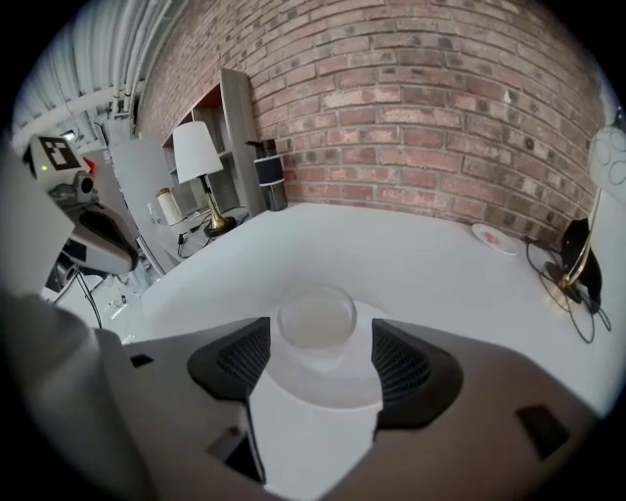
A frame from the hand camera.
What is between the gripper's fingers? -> A whitish, translucent round object is between the two black fingertips.
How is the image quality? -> Slightly blurry, with fisheye distortion
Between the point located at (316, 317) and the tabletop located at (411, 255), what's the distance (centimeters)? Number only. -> 22.0
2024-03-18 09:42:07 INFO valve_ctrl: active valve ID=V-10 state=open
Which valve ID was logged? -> V-10
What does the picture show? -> A fisheye view of a gripper over a white table, with a brick wall, lamps and robotic equipment around it.
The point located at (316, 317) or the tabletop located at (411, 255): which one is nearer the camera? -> point located at (316, 317)
